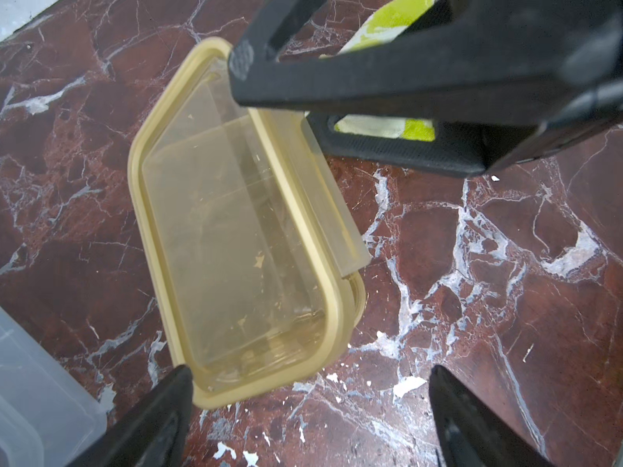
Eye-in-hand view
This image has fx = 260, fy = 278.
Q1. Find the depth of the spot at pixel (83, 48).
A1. 30.1 centimeters

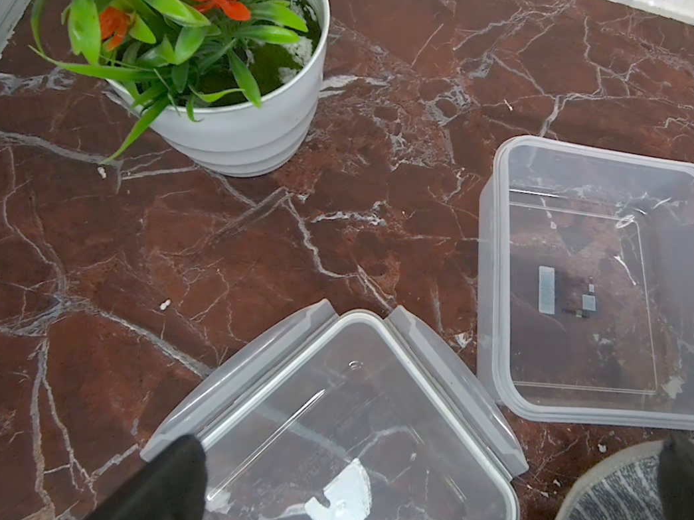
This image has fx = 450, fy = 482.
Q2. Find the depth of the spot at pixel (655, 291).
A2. 33.7 centimeters

